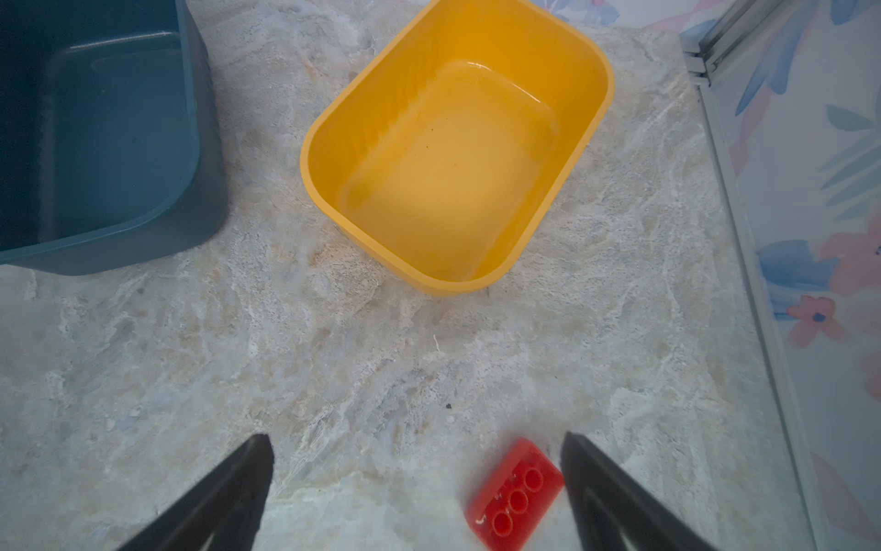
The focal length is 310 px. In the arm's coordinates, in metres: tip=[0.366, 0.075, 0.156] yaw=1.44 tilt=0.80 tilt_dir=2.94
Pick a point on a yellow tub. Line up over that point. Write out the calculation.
Yellow tub: pixel (442, 152)
Spot straight below the gripper: (402, 415)
Offset right in the picture ≈ 0.035 m
Offset up in the picture ≈ 0.212 m
Picture right, in the arm's axes = (cos(yaw), sin(yaw)) = (cos(1.44), sin(1.44)) = (0.130, 0.991)
Picture up, in the arm's axes = (-sin(yaw), cos(yaw)) = (-0.991, 0.130)
Move = offset right × picture right + offset up × picture up = 0.035 × (0.130, 0.991) + 0.212 × (-0.991, 0.130) = (-0.206, 0.062) m
New position = tip + move = (0.366, 0.075) + (-0.206, 0.062) = (0.160, 0.137) m
Length of the move = √((-0.206)² + 0.062²) = 0.215 m
Lined up to begin with (within 0.02 m)? 0.215 ≥ 0.02, so no
